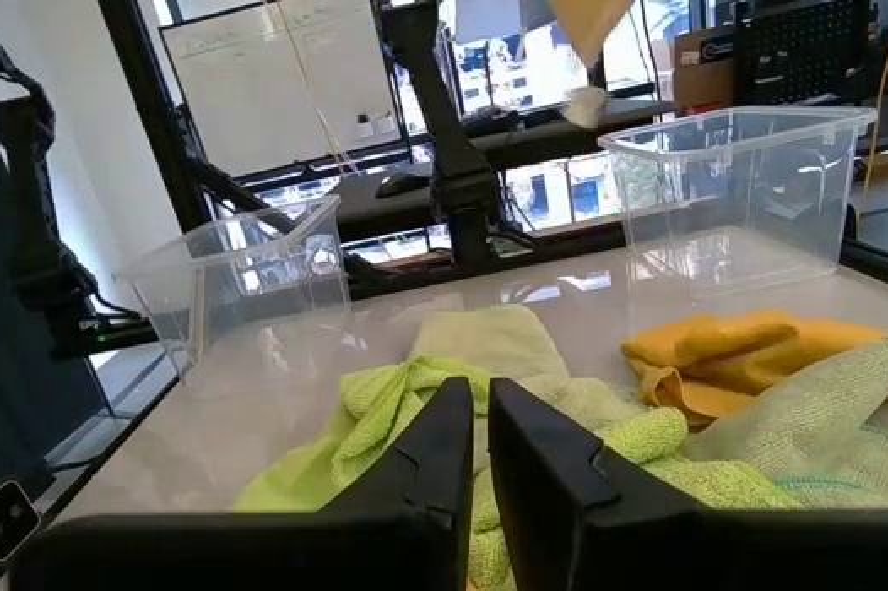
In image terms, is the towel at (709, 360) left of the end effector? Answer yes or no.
No.
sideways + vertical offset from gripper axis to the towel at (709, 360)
Right 17.5 cm, then down 10.6 cm.
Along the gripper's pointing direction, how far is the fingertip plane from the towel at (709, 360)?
23.5 cm.
